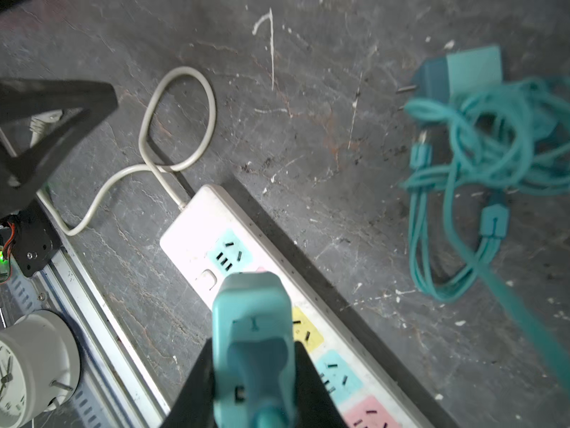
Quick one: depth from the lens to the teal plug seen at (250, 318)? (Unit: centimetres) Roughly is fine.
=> approx. 7 centimetres
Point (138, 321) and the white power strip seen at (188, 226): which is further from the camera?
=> point (138, 321)
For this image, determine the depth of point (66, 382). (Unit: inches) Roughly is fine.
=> approx. 10 inches
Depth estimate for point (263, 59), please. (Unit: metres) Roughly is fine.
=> approx. 0.23 metres
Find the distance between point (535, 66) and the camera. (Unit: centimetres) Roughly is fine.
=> approx. 20 centimetres
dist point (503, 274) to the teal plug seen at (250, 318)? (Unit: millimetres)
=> approx. 223 millimetres
